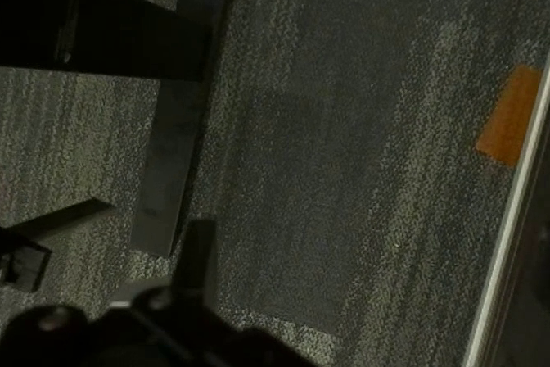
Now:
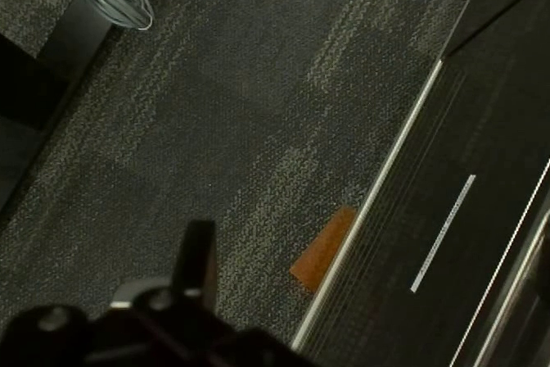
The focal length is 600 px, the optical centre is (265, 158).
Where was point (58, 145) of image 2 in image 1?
[217, 89]
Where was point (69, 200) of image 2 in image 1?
[243, 137]
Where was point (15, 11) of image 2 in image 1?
out of view
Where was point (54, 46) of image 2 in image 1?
out of view
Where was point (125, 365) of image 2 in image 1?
on the gripper
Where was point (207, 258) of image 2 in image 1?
on the gripper
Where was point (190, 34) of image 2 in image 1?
out of view
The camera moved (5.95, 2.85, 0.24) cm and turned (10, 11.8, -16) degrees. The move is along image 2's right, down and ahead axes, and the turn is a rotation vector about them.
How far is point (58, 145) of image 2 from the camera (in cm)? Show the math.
In image 1: (217, 89)
Lens distortion: small
Corrected for the turn = (217, 89) rotated by (-10, -11.8, 16) degrees = (98, 164)
Shift in x = 98 − 58 = 40 px
Pixels from centre = 98 − 265 = -167 px
Depth = (focal length × move right − pixels from centre × move ahead) ÷ shift = (600 × 5.95 − (-167) × 0.24) ÷ 40 = (3570 − (-40.08)) ÷ 40 = 3610.08 ÷ 40 = 90.3 cm
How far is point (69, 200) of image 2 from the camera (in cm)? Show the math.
In image 1: (243, 137)
Lens distortion: small
Corrected for the turn = (243, 137) rotated by (-10, -11.8, 16) degrees = (109, 219)
Shift in x = 109 − 69 = 40 px
Pixels from centre = 109 − 265 = -156 px
Depth = (focal length × move right − pixels from centre × move ahead) ÷ shift = (600 × 5.95 − (-156) × 0.24) ÷ 40 = (3570 − (-37.44)) ÷ 40 = 3607.44 ÷ 40 = 90.2 cm
